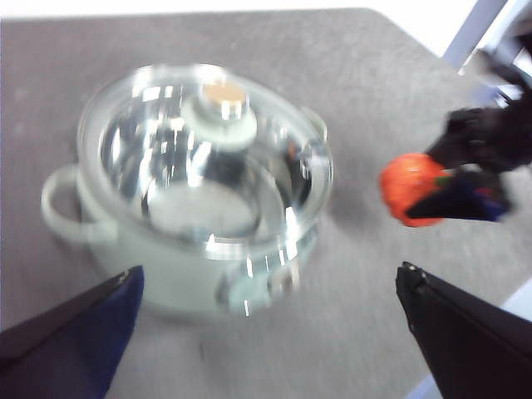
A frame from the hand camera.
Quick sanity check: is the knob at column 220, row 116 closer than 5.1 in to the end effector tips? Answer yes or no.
No
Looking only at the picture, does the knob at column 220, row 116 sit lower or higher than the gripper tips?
Higher
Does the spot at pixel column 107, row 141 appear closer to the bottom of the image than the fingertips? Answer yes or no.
No
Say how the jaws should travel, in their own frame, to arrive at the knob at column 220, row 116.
Left: 1.7 in / up: 1.0 in / forward: 8.4 in
